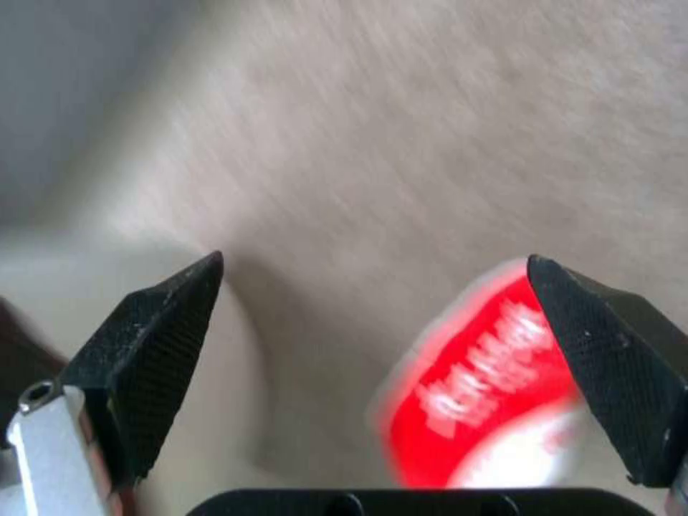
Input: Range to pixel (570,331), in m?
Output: 0.099 m
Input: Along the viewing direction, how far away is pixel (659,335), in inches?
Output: 3.1 in
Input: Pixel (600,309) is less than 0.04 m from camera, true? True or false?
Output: False
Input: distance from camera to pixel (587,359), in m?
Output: 0.093 m
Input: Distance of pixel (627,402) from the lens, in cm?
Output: 8.1 cm
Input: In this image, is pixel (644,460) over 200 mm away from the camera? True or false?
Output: False
